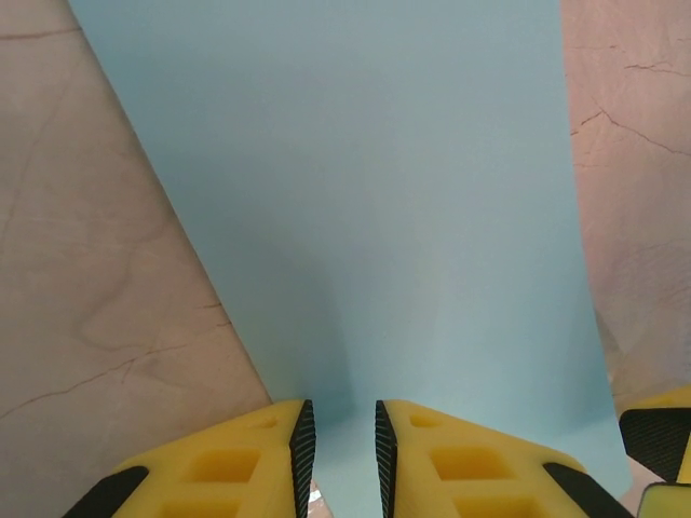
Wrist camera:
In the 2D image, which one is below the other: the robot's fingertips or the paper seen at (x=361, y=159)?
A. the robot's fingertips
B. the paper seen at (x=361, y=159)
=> A. the robot's fingertips
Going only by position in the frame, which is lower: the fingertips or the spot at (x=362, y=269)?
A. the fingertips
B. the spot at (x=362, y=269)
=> A. the fingertips
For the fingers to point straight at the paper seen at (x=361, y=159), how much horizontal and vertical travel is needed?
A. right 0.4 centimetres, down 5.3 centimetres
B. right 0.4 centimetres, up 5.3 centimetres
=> B. right 0.4 centimetres, up 5.3 centimetres
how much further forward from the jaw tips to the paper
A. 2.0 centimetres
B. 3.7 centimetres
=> A. 2.0 centimetres
